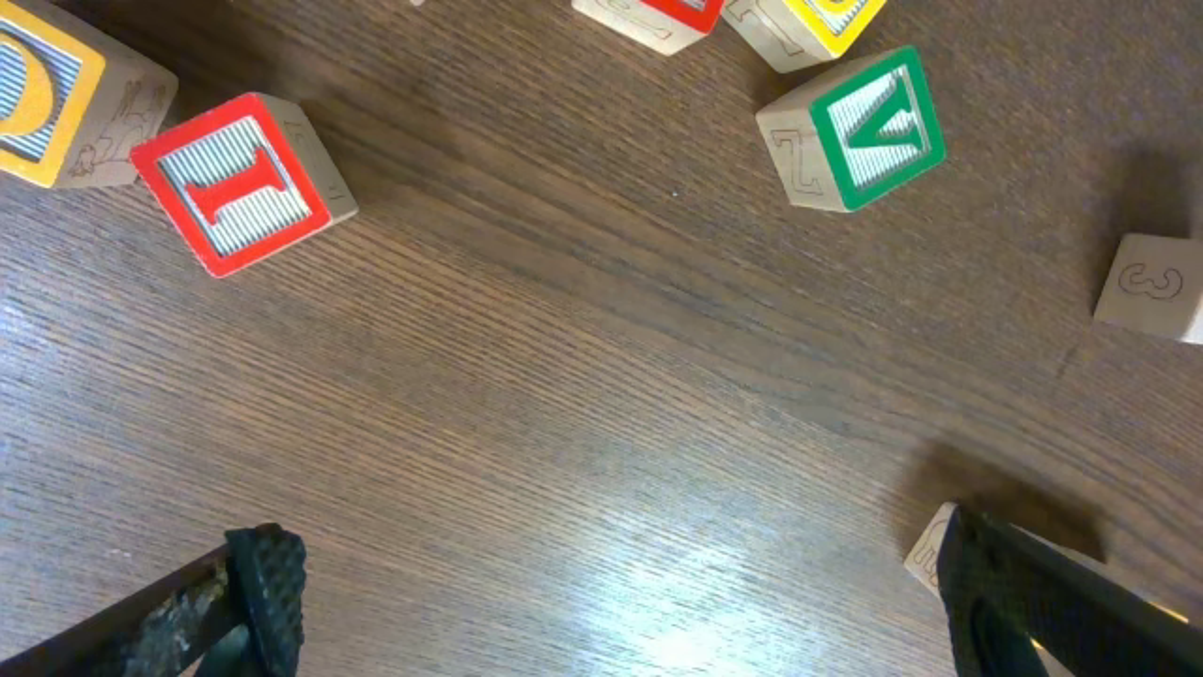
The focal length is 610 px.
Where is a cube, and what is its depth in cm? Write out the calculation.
Pixel: (854, 140)
Opposite edges: (830, 71), (881, 195)
Apparent span = √((881 − 830)² + (195 − 71)²) = 134 px
Physical span ≈ 3.3 cm
Depth = focal length × physical span ÷ apparent span = 610 × 3.3 ÷ 134 = 15.0 cm
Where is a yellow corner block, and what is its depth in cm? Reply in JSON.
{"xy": [40, 175], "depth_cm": 12.1}
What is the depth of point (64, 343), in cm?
15.9
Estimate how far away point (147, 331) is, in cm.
16.2
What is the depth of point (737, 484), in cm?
20.6
